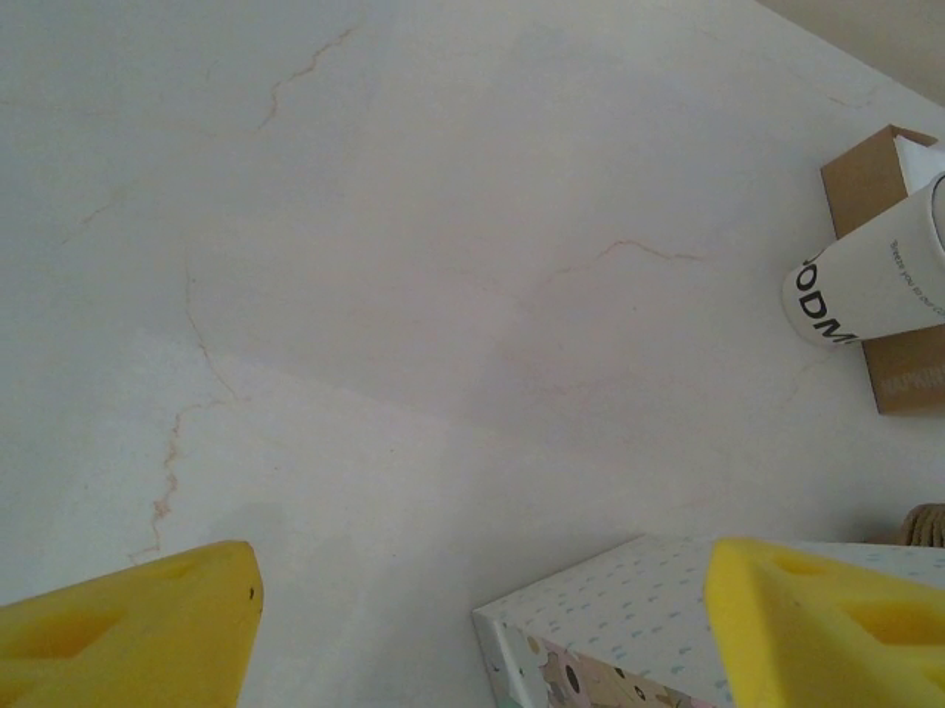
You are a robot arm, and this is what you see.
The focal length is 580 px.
Q: lateral offset of the white cup from the end effector's fingertips. (Unit: millimetres) Leave out the unit. Positive means right.
Answer: 236
tcp to the white cup along the approach axis, how far
(Unit: millimetres) Leave out the unit.
Answer: 260
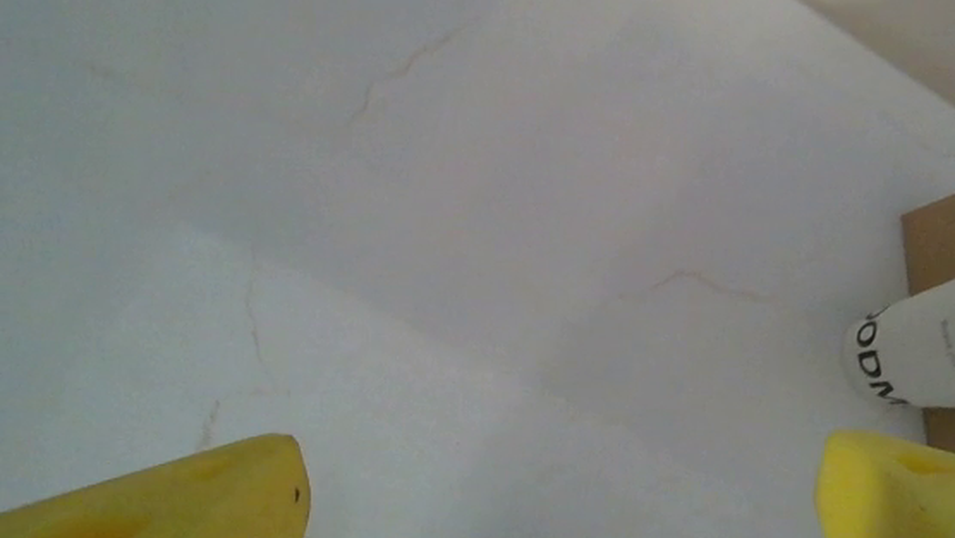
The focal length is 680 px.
Q: lateral offset of the white cup seen at (918, 353) from the end effector's fingertips. (Unit: millimetres) Leave out the unit. Positive means right.
Answer: 219
tcp to the white cup seen at (918, 353) along the approach axis, how far
(Unit: millimetres) Leave out the unit.
Answer: 262
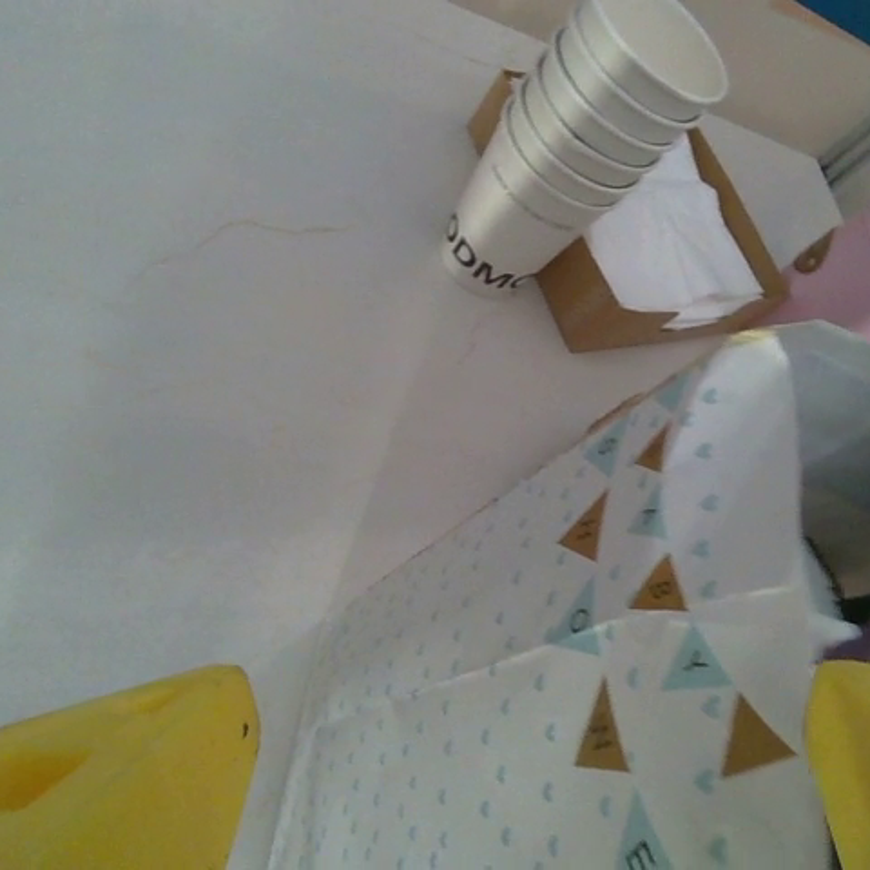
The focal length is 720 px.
Q: lateral offset of the white cup seen at (588, 125) from the end effector's fingertips. (Unit: millimetres) Leave out the unit. Use signs: + is right.
Answer: 31
tcp to the brown cardboard box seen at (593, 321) along the approach axis, how far
(Unit: millimetres) Leave out the unit.
Answer: 397
